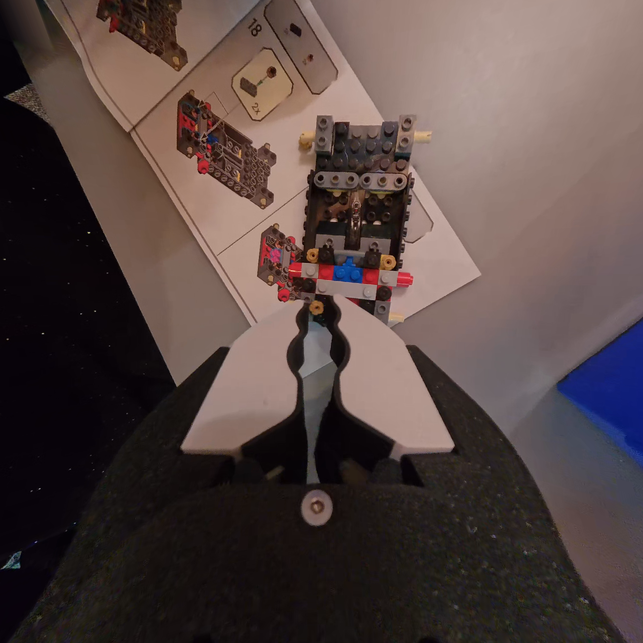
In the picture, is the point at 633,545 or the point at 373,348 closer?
the point at 373,348

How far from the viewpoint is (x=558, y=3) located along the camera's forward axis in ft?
0.411

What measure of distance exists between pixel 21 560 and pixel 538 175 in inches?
18.71

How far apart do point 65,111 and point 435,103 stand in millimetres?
235

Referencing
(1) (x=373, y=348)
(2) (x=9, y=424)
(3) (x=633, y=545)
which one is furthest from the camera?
(2) (x=9, y=424)

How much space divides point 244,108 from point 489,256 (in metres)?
0.161

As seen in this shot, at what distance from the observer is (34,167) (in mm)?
189

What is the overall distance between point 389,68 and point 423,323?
0.448 ft

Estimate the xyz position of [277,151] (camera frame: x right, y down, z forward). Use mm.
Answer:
(-25, -98, 156)

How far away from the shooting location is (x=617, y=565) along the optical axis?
0.151 metres

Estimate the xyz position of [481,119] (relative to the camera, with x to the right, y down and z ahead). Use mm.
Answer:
(81, -103, 137)

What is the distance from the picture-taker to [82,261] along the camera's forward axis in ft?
0.631

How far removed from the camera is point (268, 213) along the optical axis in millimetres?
162

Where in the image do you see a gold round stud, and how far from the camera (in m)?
(315, 306), 0.148 m

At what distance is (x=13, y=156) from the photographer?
188 mm

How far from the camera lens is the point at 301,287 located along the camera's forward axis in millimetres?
163

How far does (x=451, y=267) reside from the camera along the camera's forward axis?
0.147 meters

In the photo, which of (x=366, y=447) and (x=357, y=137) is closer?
(x=366, y=447)
